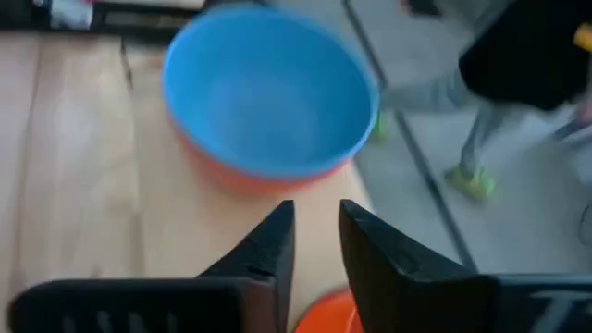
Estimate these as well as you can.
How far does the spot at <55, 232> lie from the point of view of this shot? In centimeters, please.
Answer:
33.2 centimeters.
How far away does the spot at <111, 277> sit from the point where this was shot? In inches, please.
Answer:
12.9 inches.
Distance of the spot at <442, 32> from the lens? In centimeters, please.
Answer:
256.7 centimeters.
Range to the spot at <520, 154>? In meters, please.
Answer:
2.054 meters.
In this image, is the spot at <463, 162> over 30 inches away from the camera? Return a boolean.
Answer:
True
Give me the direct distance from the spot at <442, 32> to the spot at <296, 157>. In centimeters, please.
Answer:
288.3 centimeters.
